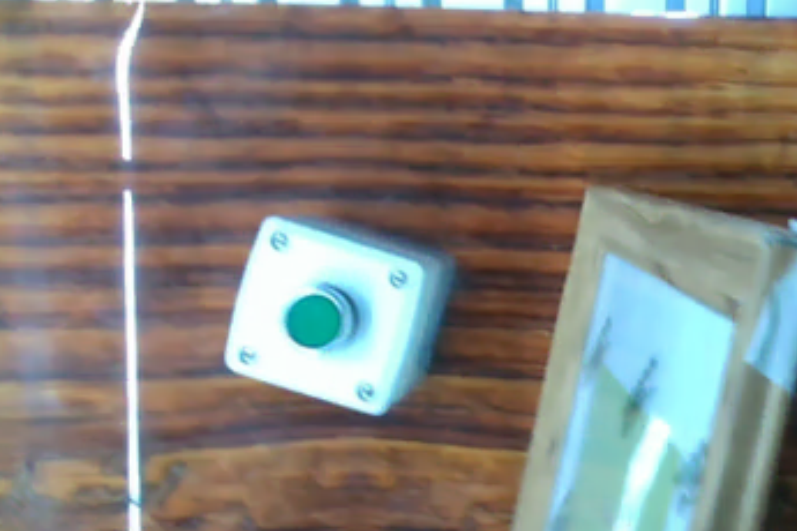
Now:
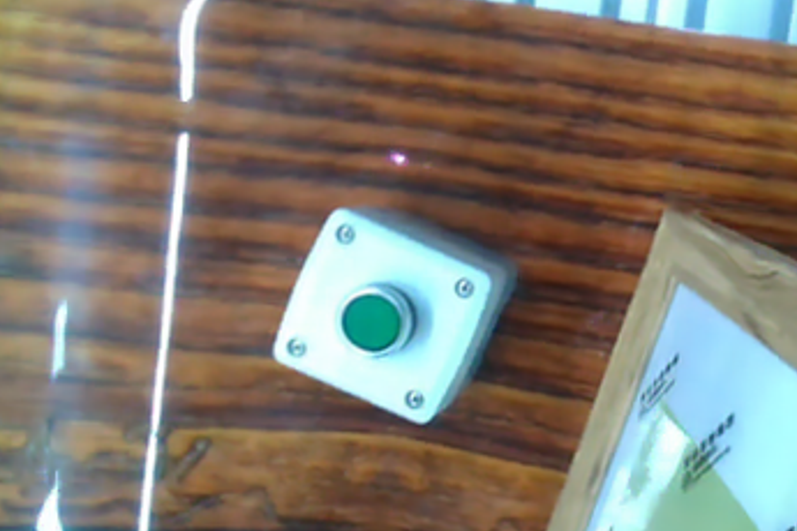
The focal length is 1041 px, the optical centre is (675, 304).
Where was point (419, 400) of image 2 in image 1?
[370, 392]
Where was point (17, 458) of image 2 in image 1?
[1, 504]
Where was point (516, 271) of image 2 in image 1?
[453, 262]
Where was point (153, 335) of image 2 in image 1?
[118, 369]
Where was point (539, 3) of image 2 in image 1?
[445, 3]
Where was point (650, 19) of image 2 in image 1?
[552, 6]
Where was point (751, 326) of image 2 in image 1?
[660, 272]
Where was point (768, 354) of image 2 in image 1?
[675, 292]
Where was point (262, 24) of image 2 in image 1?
[185, 55]
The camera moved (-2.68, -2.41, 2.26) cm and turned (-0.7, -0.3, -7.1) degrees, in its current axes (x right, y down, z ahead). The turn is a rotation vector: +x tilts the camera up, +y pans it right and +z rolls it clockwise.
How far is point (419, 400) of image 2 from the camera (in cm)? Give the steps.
Same point in image 1: (370, 392)
Lens distortion: small
Without the rotation = (370, 392) rotated by (0.7, 0.3, 7.1) degrees = (368, 341)
Parallax in y = 341 - 400 = -59 px
Pixels from centre = 341 - 304 = 37 px
Depth = (focal length * move down - pixels from centre * move ahead) / parallax = (1041 * (-2.41) - 37 * 2.26) / (-59) = (-2508.81 - 83.62) / (-59) = -2592.43 / (-59) = 43.9 cm
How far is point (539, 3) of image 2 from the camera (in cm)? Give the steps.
Same point in image 1: (445, 3)
Lens distortion: small
Without the rotation = (445, 3) rotated by (0.7, 0.3, 7.1) degrees = (490, -36)
Parallax in x = 490 - 539 = -49 px
Pixels from centre = 490 - 675 = -185 px
Depth = (focal length * move right - pixels from centre * move ahead) / parallax = (1041 * (-2.68) - (-185) * 2.26) / (-49) = (-2789.88 - (-418.1)) / (-49) = -2371.78 / (-49) = 48.4 cm
